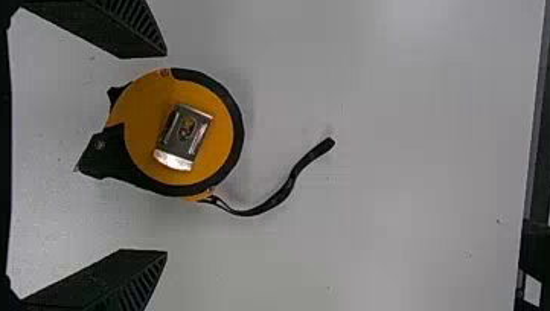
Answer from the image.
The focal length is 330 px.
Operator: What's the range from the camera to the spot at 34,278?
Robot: Estimated at 205 mm.
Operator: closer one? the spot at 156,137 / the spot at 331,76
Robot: The spot at 156,137, by the look of it.
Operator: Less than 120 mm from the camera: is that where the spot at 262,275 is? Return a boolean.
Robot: False
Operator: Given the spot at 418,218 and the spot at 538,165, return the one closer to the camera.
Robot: Going with the spot at 418,218.
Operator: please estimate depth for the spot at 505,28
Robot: Maybe 296 mm.
